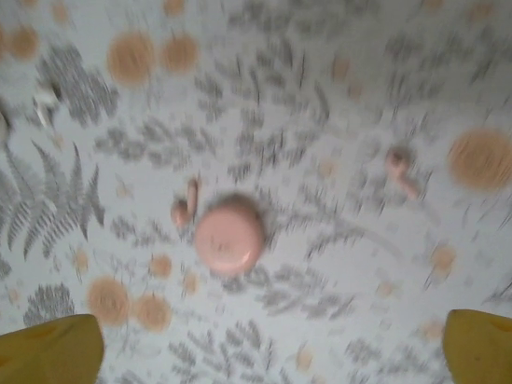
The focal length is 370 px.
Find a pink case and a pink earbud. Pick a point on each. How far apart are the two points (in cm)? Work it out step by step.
Pink case: at (229, 237), depth ≈ 24.9 cm
Pink earbud: at (185, 207), depth ≈ 27.3 cm
Offset across the image ≈ 4.1 cm
Depth offset = 27.3 - 24.9 = 2.4 cm
Distance = √(offset across the image² + depth offset²) = √(4.1² + 2.4²) = 4.8 cm
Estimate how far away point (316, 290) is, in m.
0.25
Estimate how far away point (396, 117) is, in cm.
23.5
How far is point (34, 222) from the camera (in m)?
0.31
